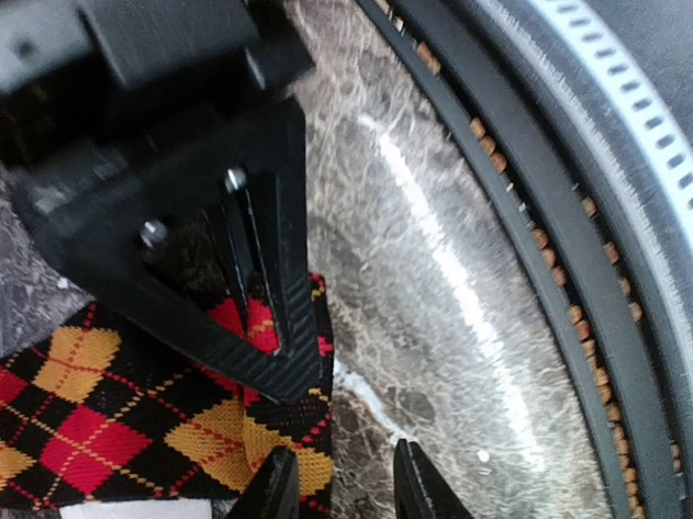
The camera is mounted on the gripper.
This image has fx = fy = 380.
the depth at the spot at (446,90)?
14.4 cm.
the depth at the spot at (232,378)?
9.0 cm.
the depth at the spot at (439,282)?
12.9 cm.
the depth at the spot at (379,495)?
11.5 cm.
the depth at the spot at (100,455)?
10.2 cm.
